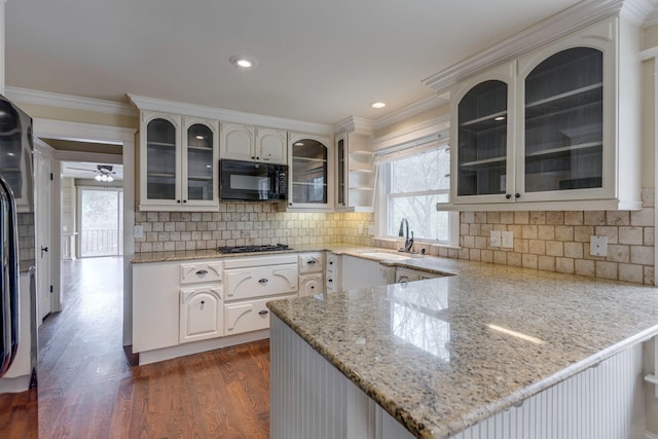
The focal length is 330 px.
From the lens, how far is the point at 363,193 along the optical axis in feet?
12.1

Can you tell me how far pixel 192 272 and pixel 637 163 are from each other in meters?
3.04

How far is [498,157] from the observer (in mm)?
1991

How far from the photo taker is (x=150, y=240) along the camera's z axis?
3131 mm

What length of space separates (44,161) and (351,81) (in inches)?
143

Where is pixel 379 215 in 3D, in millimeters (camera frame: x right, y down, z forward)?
(557, -45, 3580)

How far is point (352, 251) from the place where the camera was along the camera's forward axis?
3254 mm

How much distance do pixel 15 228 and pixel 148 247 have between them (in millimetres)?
2121

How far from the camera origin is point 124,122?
3.04m

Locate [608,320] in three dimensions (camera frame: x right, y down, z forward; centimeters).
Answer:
(92, 33, 108)

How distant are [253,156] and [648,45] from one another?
9.58ft

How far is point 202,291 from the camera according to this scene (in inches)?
113

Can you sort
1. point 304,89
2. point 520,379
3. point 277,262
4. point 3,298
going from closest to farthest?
point 520,379
point 3,298
point 304,89
point 277,262

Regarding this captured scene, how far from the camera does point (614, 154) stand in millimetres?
1477

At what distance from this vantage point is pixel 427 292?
57.0 inches

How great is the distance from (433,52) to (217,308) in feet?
8.64

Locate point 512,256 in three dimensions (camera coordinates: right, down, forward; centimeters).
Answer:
(126, 25, 225)

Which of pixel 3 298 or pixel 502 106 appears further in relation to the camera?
pixel 502 106

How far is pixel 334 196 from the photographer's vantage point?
12.4 ft

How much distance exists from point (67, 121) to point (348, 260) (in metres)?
2.76

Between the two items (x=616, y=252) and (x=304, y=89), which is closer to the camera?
(x=616, y=252)

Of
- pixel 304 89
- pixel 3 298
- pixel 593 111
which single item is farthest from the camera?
pixel 304 89

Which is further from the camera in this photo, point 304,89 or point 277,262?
point 277,262
